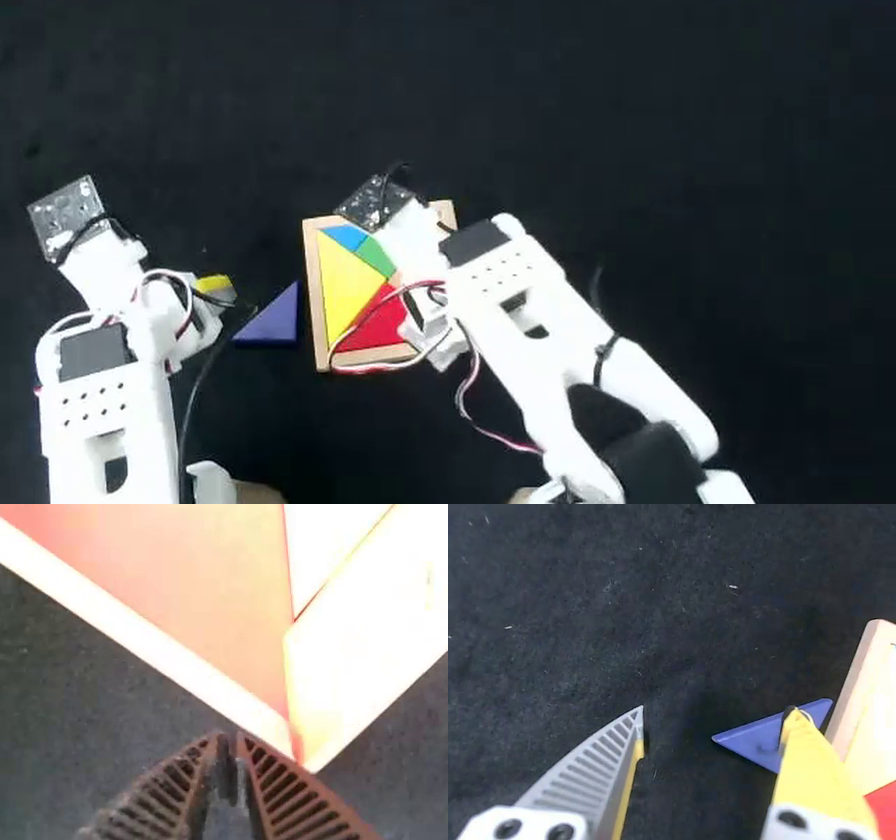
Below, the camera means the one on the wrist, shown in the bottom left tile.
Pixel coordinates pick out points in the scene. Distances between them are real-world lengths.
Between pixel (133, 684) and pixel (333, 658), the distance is 5.9 centimeters.
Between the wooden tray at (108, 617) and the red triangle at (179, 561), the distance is 2.5 centimeters.
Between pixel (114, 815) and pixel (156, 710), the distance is 5.1 centimeters.
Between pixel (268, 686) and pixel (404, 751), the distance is 5.1 centimeters.
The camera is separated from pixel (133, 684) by 14.1 centimeters.
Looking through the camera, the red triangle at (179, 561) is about 11.8 centimeters away.
